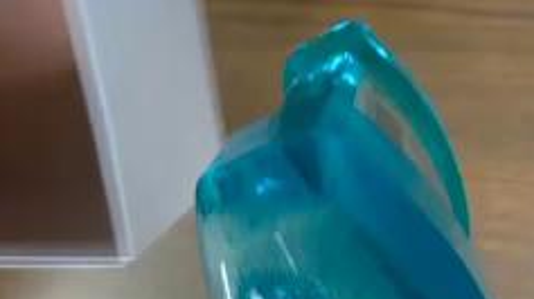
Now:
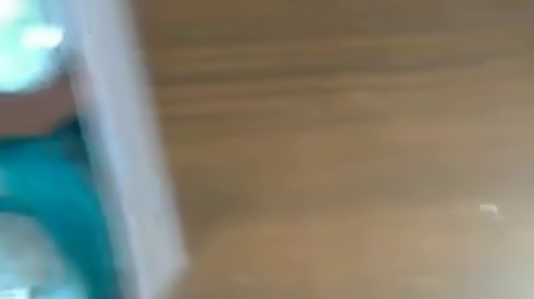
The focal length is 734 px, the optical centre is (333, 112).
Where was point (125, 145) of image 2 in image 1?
[136, 57]
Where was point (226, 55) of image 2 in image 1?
out of view
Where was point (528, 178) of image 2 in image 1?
out of view
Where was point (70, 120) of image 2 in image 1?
hidden
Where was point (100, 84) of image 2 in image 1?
out of view
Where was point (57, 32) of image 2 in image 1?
out of view
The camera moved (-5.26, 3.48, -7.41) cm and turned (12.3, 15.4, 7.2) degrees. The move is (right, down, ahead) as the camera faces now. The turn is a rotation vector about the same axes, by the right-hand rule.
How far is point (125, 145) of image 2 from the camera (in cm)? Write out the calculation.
In image 1: (136, 57)
Lens distortion: small
With the camera's turn undone = (136, 57) rotated by (-12.3, -15.4, -7.2) degrees = (-98, 261)
Disparity in x = -98 - 125 = -223 px
Pixels from centre = -98 - 333 = -431 px
Depth = (focal length · move right - pixels from centre · move ahead) / disparity = (734 · (-5.26) - (-431) · (-7.41)) / (-223) = (-3860.84 - 3193.71) / (-223) = -7054.55 / (-223) = 31.6 cm
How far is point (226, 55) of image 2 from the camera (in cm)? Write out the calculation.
In image 1: out of view, so can't triangulate
Estimated depth ≈ 37.5 cm
